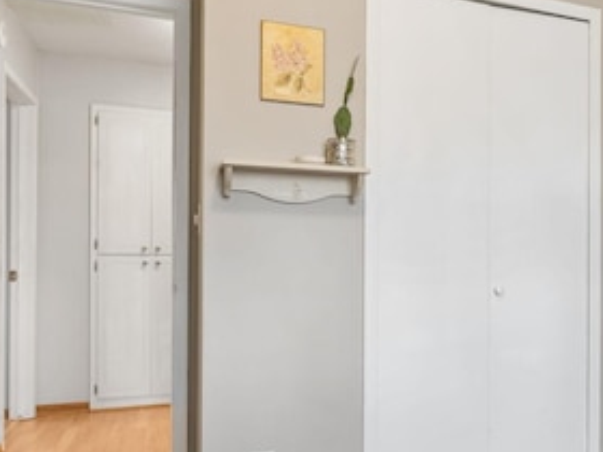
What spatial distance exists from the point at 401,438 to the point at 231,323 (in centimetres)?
73

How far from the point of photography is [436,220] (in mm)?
2284

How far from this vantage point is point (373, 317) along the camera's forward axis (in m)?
2.21

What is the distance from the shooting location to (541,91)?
239 centimetres

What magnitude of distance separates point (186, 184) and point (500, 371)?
154 centimetres

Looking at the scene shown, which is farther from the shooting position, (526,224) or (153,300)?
(153,300)

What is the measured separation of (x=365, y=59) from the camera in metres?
2.25

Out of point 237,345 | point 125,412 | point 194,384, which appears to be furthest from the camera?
point 125,412

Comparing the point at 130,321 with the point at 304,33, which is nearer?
the point at 304,33

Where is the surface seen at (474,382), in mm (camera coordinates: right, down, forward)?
(651, 590, 2288)

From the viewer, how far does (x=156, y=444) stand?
3824mm

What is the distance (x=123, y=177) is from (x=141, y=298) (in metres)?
0.85

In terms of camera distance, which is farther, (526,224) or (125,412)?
(125,412)

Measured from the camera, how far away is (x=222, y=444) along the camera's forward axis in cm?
210

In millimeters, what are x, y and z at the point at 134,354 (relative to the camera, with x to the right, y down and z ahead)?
(-1116, 913, 4812)

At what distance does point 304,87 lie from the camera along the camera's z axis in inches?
86.8

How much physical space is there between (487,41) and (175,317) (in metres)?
1.69

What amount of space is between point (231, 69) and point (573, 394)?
5.76 feet

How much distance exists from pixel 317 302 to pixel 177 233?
886 millimetres

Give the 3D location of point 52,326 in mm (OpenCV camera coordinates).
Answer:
(-1617, 696, 4792)

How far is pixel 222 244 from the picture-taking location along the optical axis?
2.14 m

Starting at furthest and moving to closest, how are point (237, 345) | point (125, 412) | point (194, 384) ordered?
point (125, 412)
point (194, 384)
point (237, 345)

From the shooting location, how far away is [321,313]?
7.16 ft
